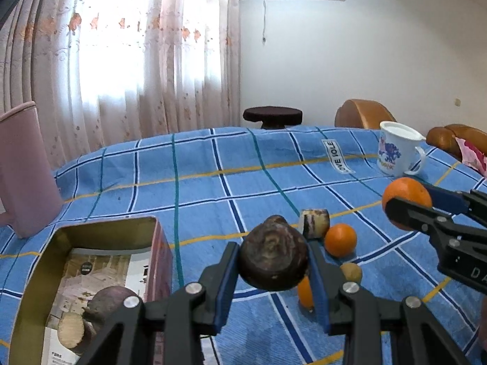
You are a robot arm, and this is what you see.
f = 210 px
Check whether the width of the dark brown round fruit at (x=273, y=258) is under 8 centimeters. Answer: yes
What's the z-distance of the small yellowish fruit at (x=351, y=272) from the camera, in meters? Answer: 0.169 meters
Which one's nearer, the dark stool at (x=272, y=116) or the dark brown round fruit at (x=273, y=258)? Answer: the dark brown round fruit
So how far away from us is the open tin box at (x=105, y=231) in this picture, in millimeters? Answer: 179 millimeters
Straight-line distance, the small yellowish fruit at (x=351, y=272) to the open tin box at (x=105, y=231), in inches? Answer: 10.0 inches
